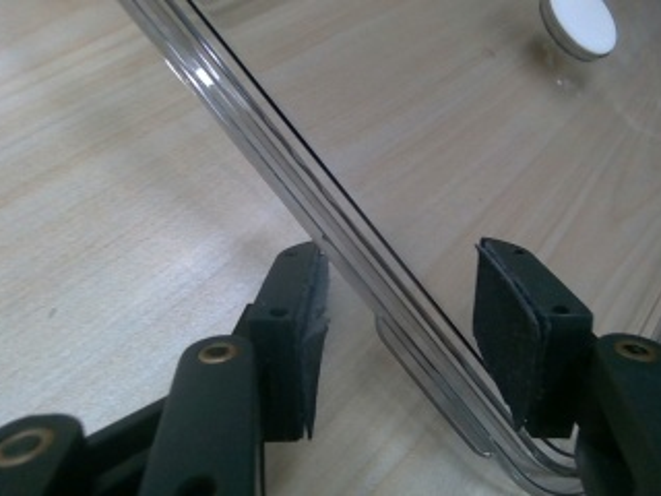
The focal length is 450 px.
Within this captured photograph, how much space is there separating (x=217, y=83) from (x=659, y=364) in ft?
0.408

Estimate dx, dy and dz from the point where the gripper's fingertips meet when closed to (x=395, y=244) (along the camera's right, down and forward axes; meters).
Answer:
(0.002, -0.008, 0.014)

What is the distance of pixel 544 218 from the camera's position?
0.501 feet

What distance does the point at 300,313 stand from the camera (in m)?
0.074

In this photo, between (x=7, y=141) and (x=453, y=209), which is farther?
(x=453, y=209)

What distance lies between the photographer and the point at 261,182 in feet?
0.414

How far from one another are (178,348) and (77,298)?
26 millimetres

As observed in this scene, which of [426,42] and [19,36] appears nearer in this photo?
[19,36]

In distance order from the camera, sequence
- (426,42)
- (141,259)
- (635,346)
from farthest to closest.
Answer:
(426,42) → (141,259) → (635,346)

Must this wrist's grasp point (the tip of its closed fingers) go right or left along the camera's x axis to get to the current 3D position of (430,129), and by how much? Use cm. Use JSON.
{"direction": "right", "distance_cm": 1.9}

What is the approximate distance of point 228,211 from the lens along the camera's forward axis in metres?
0.126

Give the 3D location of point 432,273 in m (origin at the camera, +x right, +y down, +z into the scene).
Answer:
(0.029, 0.007, 0.127)

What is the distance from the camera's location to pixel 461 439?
0.330 feet

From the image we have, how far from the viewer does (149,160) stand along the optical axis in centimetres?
12.7

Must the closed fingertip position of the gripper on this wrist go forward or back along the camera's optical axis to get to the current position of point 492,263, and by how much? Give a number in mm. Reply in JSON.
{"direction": "back", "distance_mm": 30}

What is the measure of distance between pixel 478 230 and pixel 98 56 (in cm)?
12.8

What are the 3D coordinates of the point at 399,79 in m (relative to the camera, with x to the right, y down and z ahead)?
(0.025, -0.061, 0.162)

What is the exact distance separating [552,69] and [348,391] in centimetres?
16.3

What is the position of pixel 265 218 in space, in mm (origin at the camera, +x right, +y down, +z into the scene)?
(-18, -8, 128)

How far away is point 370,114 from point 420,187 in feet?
0.101

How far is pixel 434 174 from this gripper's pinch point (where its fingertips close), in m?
0.051

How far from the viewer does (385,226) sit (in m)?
0.135

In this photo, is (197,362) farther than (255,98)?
No

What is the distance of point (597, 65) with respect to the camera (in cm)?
19.7

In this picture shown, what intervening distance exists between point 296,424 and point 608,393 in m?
0.046

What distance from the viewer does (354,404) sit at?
4.47 inches

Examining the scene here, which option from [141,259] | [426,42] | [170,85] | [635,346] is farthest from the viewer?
[426,42]
